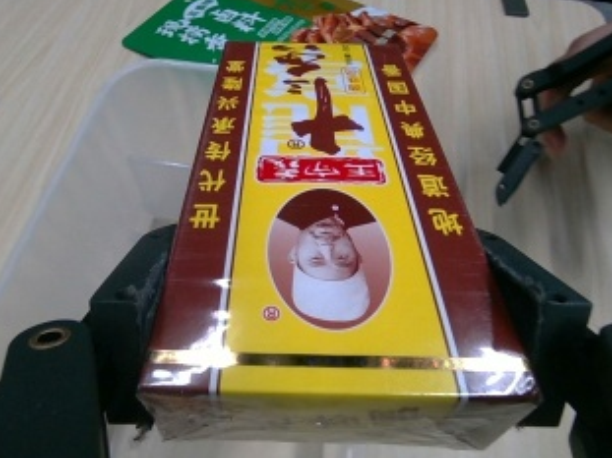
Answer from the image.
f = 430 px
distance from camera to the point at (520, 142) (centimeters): 24.5
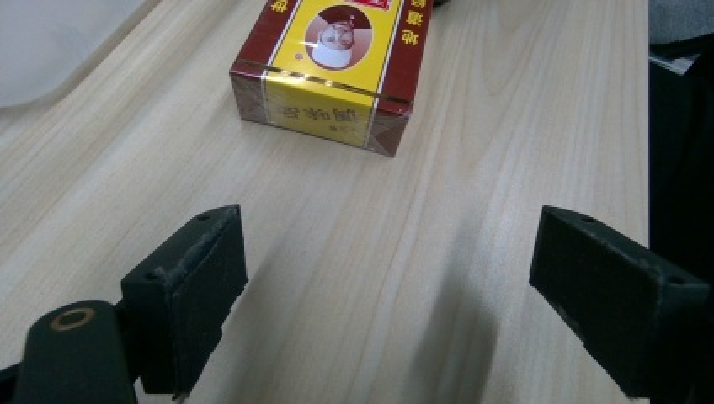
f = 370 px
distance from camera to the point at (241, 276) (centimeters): 9.3
